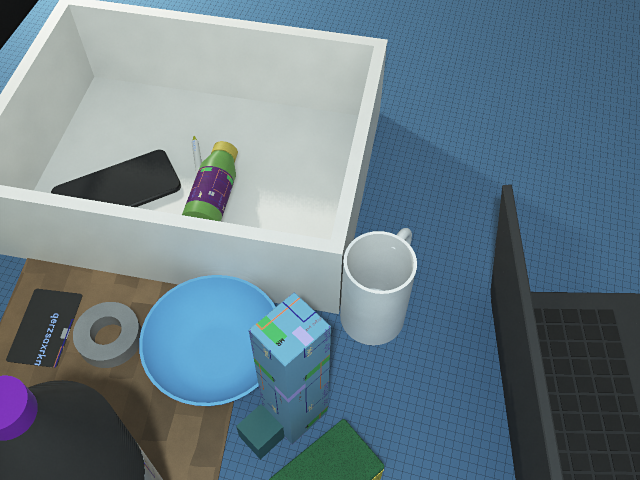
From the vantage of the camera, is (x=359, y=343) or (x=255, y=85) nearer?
(x=359, y=343)

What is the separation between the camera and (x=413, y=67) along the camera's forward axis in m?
0.950

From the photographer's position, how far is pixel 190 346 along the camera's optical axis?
2.338ft

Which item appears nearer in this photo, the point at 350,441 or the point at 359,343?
the point at 350,441

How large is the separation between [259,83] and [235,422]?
43.1 cm

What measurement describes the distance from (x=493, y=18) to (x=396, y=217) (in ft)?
1.280

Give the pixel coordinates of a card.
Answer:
[44,328]

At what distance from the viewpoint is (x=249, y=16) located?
39.65 inches

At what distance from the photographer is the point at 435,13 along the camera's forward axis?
3.323 ft

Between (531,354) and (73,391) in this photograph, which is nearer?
(73,391)

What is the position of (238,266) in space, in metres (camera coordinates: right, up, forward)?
(-0.082, -0.027, 0.698)

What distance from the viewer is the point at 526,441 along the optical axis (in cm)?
55.7

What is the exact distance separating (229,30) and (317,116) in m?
0.156

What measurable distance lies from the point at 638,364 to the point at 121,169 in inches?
24.17

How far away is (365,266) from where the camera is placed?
2.339ft

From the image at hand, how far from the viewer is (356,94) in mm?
866

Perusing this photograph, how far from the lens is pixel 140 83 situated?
0.926 metres

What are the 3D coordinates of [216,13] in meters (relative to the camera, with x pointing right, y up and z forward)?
(-0.151, 0.330, 1.010)
